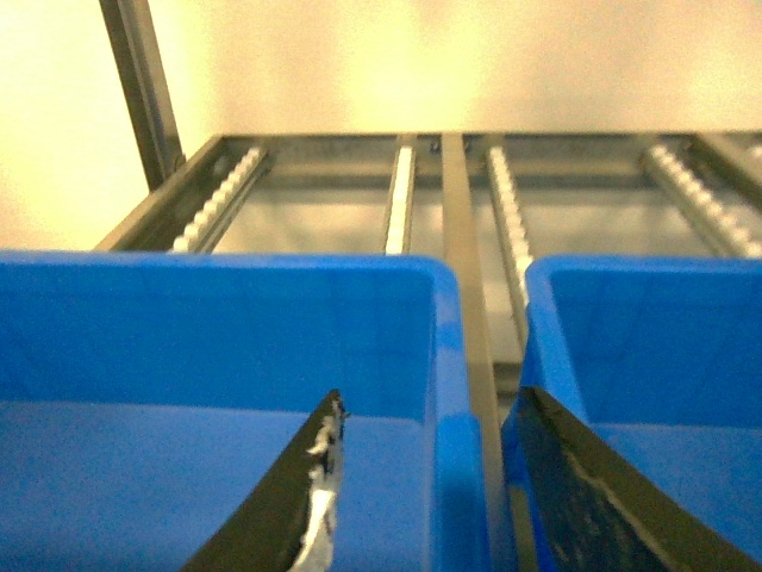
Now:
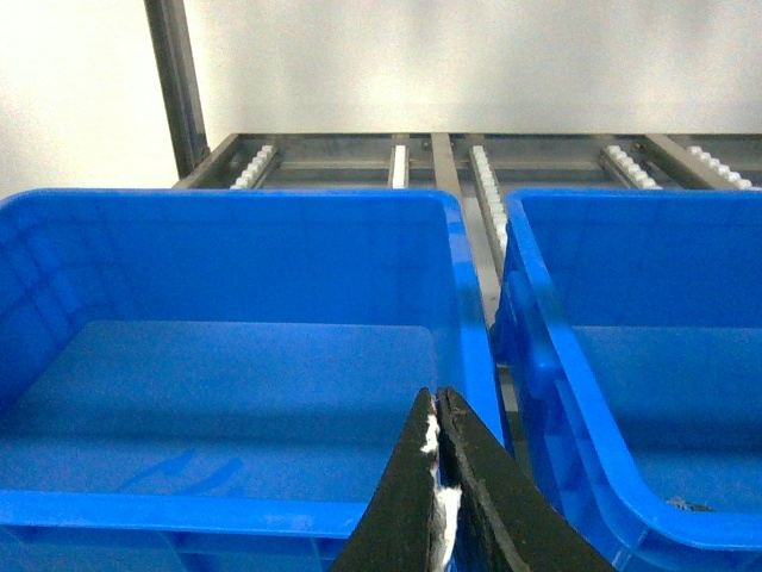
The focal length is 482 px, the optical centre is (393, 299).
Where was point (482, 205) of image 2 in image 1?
[499, 223]
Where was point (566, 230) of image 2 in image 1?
[612, 312]
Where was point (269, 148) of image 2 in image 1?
[256, 152]
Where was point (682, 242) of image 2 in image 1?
out of view
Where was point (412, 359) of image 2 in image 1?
[395, 473]
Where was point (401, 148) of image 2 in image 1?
[407, 151]
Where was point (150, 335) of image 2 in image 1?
[64, 424]
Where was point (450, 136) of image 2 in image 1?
[464, 137]
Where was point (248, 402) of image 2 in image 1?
[171, 537]
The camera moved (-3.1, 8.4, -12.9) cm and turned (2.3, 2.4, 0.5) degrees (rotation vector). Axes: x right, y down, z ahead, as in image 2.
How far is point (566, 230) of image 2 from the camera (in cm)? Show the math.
Match in image 1: (612, 312)
Lens distortion: small
With the camera's turn undone = (612, 312) rotated by (-2.3, -2.4, -0.5) degrees = (589, 329)
Disparity in y = 329 - 230 = 99 px
Pixels from centre = 329 - 299 = 30 px
Depth = (focal length * move down - pixels from centre * move ahead) / disparity = (482 * 8.4 - 30 * (-12.9)) / 99 = (4048.8 - (-387)) / 99 = 4435.8 / 99 = 44.8 cm
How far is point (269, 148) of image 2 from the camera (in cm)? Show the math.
Match in image 1: (256, 152)
Lens distortion: small
With the camera's turn undone = (256, 152) rotated by (-2.3, -2.4, -0.5) degrees = (234, 172)
Disparity in x = 234 - 269 = -35 px
Pixels from centre = 234 - 393 = -159 px
Depth = (focal length * move right - pixels from centre * move ahead) / disparity = (482 * (-3.1) - (-159) * (-12.9)) / (-35) = (-1494.2 - 2051.1) / (-35) = -3545.3 / (-35) = 101.3 cm
